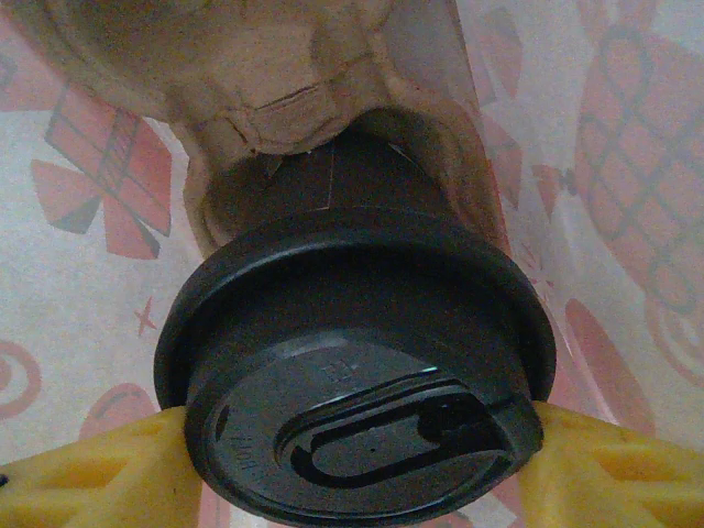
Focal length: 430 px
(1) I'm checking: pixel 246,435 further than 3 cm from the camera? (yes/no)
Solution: Yes
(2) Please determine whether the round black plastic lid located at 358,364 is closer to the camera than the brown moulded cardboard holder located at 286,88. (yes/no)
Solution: Yes
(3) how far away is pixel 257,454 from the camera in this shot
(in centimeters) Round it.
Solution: 8 cm
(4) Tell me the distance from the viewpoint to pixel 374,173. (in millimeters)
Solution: 112 mm
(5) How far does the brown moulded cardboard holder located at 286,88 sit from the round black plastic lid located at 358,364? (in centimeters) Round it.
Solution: 9 cm
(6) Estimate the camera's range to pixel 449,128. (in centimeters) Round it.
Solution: 13 cm
